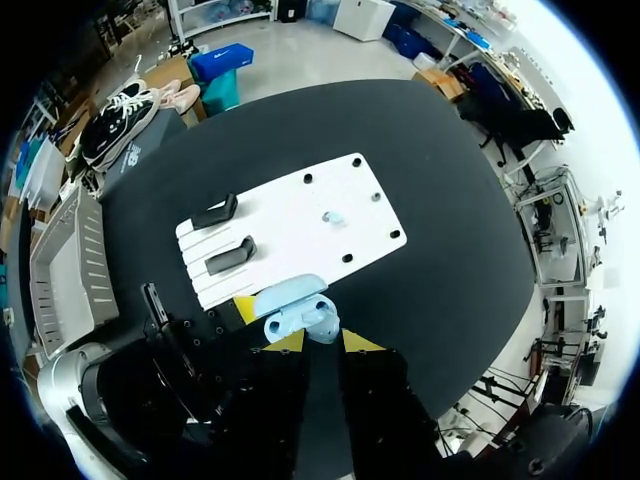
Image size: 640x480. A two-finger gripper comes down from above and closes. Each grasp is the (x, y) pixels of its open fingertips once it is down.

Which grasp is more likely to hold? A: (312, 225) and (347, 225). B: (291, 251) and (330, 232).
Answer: A

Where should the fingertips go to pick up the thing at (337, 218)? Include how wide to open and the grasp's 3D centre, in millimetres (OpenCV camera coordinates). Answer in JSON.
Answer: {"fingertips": [[316, 237], [342, 207]], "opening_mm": 55, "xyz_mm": [7, -38, 271]}

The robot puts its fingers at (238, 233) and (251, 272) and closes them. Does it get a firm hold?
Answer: Yes

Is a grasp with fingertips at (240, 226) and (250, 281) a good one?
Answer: Yes

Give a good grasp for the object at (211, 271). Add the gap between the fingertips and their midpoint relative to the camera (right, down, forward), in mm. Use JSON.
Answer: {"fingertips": [[228, 244], [241, 274]], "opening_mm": 42, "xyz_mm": [-111, 10, 243]}

